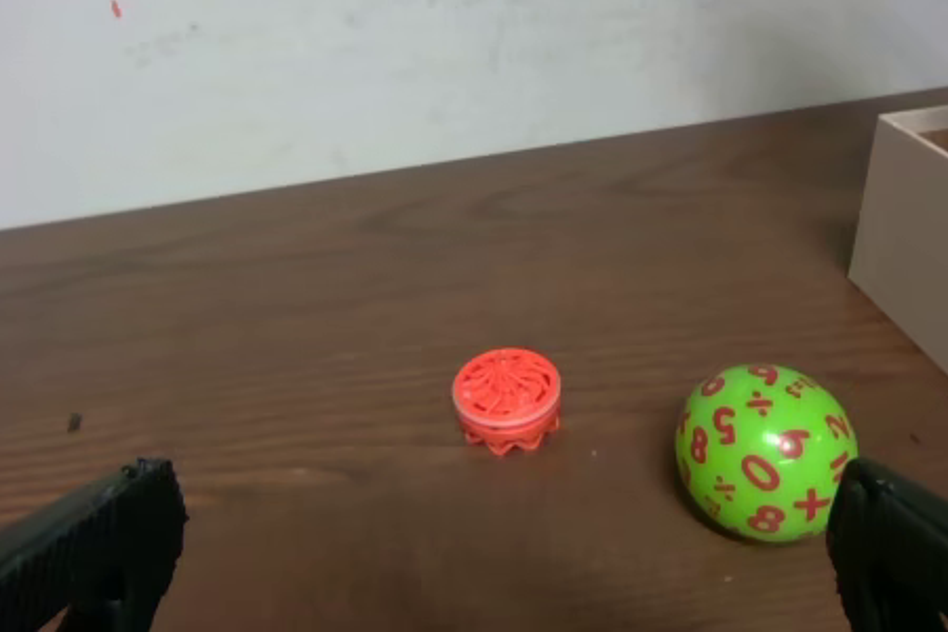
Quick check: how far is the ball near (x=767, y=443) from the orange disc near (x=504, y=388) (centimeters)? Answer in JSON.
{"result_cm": 12.4}
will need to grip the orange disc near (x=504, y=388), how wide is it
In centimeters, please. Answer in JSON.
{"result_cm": 4.9}
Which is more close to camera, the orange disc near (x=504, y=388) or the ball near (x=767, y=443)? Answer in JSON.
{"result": "ball"}
